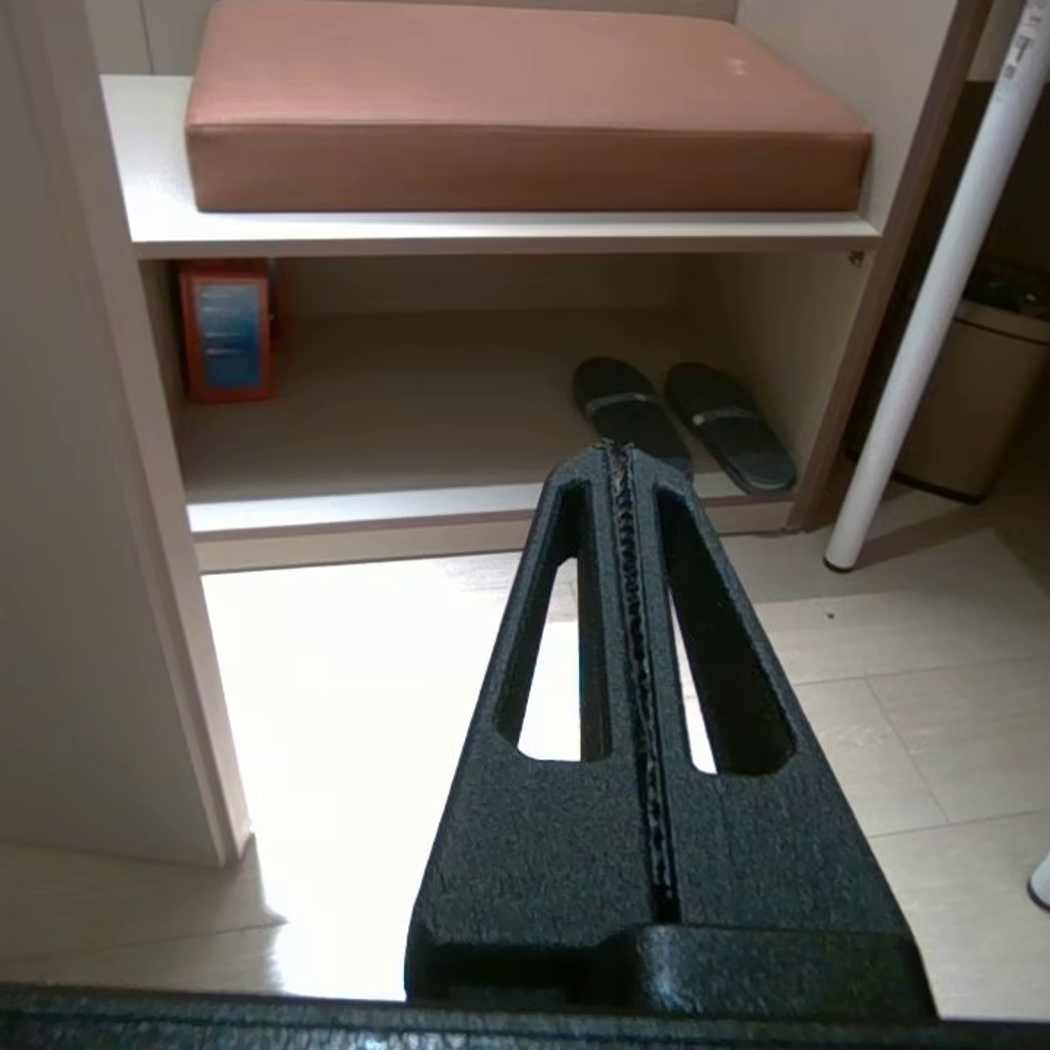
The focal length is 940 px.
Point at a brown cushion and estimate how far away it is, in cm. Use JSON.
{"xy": [398, 107], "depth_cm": 91.4}
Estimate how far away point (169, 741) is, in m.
0.731
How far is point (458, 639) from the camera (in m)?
1.092
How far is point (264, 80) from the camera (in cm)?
93.8
